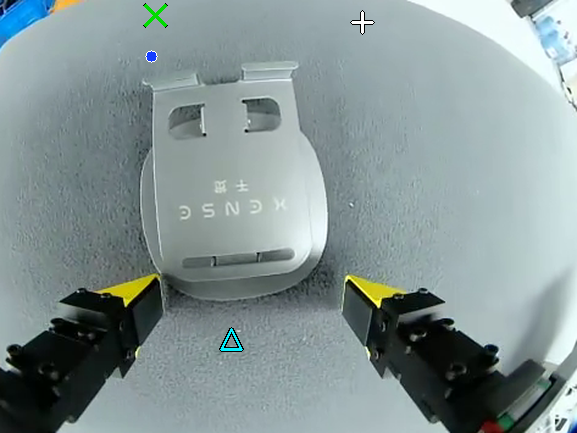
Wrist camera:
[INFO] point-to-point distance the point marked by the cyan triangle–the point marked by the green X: 7 in
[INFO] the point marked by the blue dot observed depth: 4 in
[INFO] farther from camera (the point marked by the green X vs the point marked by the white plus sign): The point marked by the white plus sign
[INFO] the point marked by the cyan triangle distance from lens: 4 in
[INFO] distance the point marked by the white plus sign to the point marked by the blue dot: 5 in
